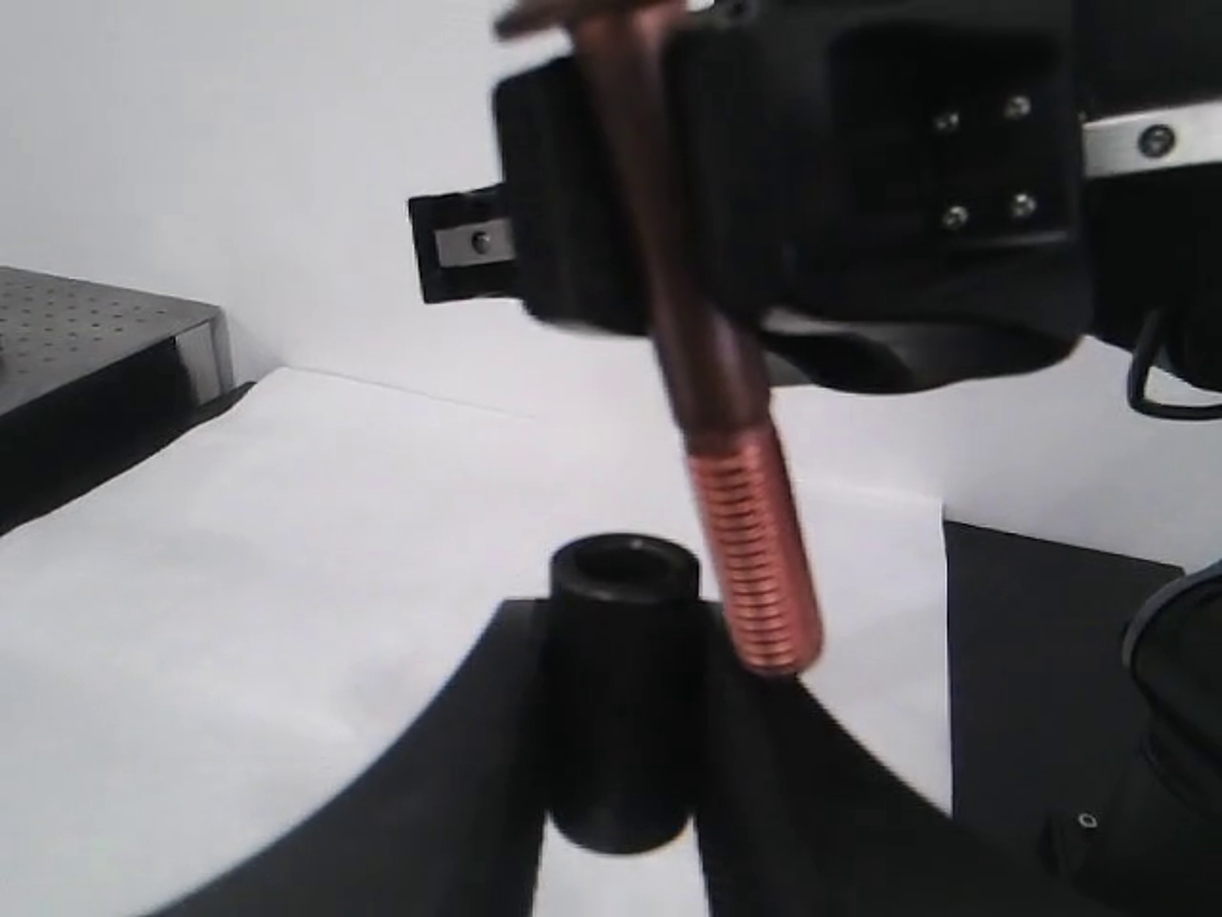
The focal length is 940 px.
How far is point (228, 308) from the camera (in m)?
0.791
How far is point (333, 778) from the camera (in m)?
0.456
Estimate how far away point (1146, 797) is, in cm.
38.4
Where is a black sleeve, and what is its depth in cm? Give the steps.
Location: (621, 669)
Endpoints: (623, 533), (623, 854)
Apparent size = 854 - 533 = 321 px
True size ≈ 3.6 cm
Depth = focal length · true size / apparent size = 940 · 3.6 / 321 = 10.5 cm
